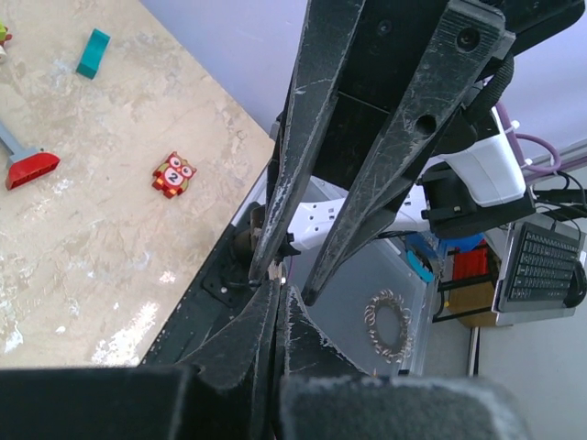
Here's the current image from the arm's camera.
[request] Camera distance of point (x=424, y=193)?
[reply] approximately 51.8 cm
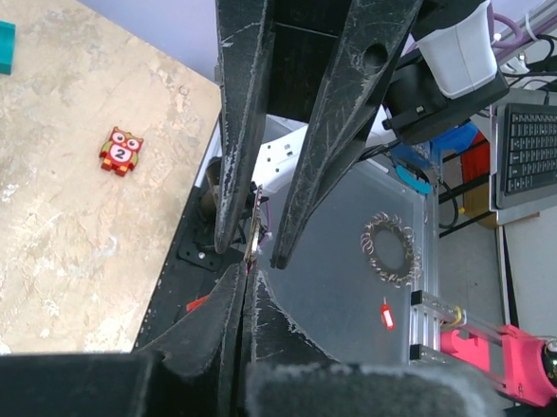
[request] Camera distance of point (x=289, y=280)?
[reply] approximately 71.1 cm
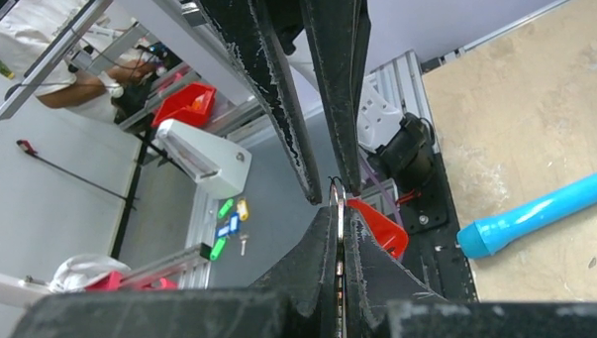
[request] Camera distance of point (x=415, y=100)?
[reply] approximately 77.5 cm
